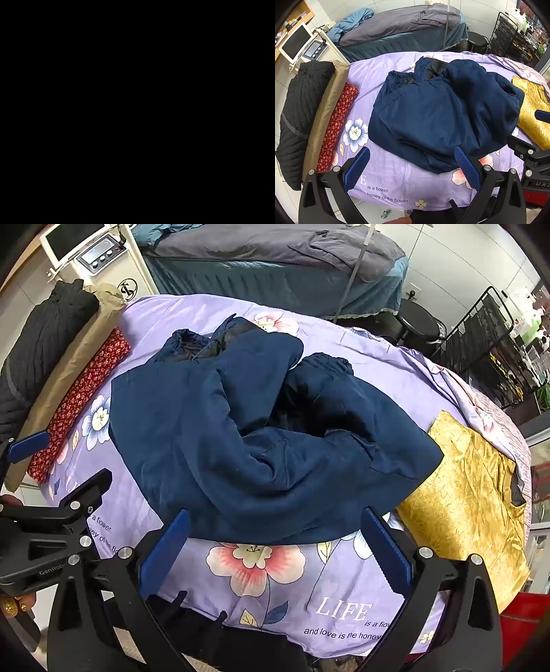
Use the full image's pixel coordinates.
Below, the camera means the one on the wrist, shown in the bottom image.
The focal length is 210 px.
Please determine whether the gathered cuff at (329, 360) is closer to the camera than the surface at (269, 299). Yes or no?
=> yes
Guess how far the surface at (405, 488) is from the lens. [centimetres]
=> In camera coordinates, the surface at (405, 488) has a depth of 25.8 cm.
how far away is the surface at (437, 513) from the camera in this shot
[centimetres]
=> The distance between the lens and the surface at (437, 513) is 27.8 cm.
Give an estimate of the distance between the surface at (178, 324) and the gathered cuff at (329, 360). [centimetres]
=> The gathered cuff at (329, 360) lies at a distance from the surface at (178, 324) of about 43.9 cm.
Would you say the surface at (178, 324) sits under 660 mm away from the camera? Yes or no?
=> yes
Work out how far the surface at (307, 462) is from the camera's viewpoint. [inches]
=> Relative to the camera, the surface at (307, 462) sits at a depth of 7.0 in.
